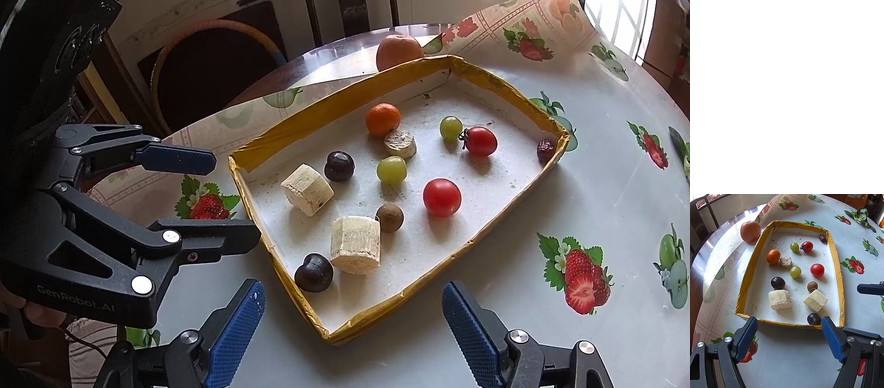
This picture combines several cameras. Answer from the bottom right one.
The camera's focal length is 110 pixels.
From this vantage point, how far off is the green vegetable at <860, 214>?
[A] 0.14 m
[B] 0.36 m
[C] 0.22 m
B
What distance is pixel <816, 356> from the camera at?
[A] 0.16 m
[B] 0.35 m
[C] 0.77 m
[D] 0.08 m
A
Which object has the greater depth, the brown longan at <812, 285> or the large apple at <750, 230>?
[A] the brown longan
[B] the large apple
B
